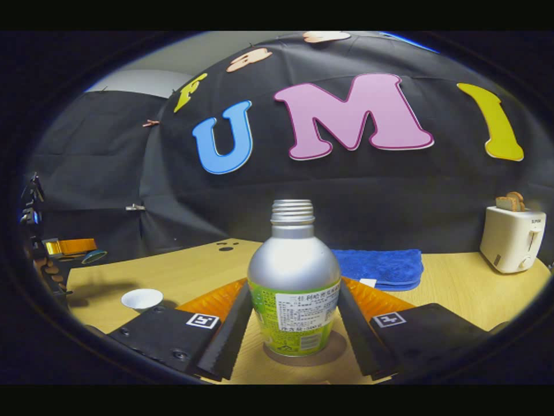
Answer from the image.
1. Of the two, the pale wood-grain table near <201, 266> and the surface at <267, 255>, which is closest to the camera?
the surface at <267, 255>
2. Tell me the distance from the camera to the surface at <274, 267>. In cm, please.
10.0 cm
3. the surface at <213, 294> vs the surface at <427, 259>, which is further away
the surface at <427, 259>
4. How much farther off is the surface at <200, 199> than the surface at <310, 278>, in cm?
58.7 cm
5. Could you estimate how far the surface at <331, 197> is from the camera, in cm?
45.5 cm
